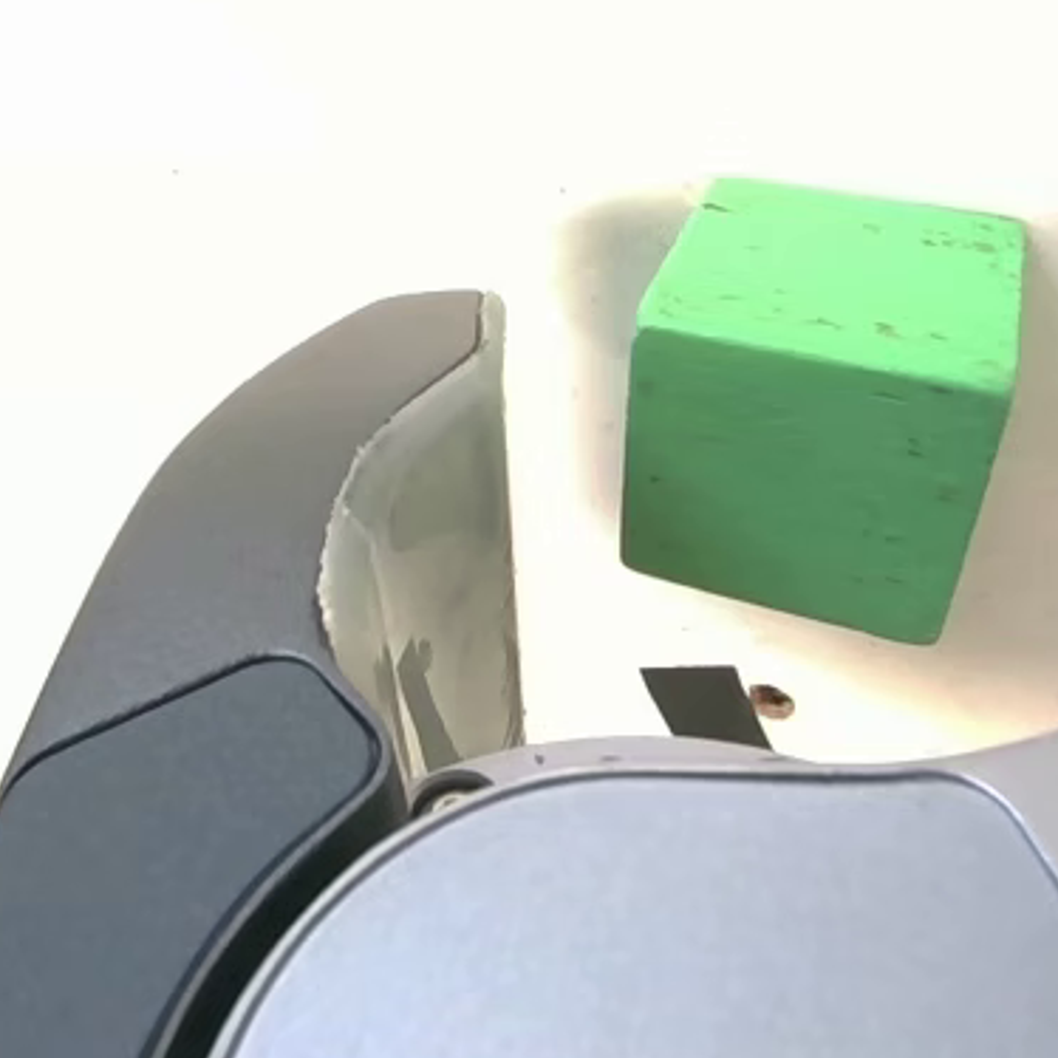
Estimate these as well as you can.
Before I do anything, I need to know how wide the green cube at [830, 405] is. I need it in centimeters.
I'd put it at 4.0 cm.
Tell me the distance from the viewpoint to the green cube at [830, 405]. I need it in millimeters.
Around 119 mm.
